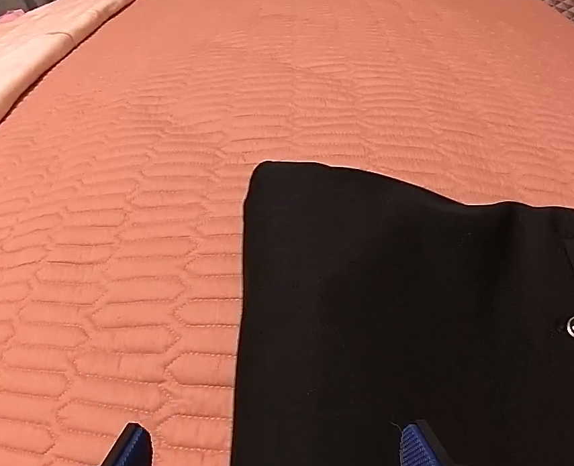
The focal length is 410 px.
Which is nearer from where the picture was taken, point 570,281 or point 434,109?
point 570,281

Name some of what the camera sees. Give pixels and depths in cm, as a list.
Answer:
- orange quilted bedspread [114, 275]: 28.0 cm

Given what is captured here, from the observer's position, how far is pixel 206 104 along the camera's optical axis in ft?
1.440

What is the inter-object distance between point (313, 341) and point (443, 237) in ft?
0.346

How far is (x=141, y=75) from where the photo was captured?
527 millimetres

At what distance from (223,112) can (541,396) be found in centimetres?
37.9

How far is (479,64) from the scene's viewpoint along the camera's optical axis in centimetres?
50.1

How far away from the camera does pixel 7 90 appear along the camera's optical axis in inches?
20.96

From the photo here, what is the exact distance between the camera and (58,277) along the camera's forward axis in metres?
0.285

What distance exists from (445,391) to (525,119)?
35.6cm

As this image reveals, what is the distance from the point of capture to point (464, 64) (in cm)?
49.8

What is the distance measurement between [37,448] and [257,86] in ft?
1.346

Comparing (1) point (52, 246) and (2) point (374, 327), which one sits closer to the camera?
(2) point (374, 327)

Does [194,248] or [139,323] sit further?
[194,248]

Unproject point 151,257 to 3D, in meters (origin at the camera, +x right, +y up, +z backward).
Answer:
(-0.096, -0.016, -0.288)

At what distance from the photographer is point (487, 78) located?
47.0 cm

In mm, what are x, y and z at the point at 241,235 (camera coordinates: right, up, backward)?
(-32, -2, -295)

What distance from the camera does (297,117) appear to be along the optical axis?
40.3 cm
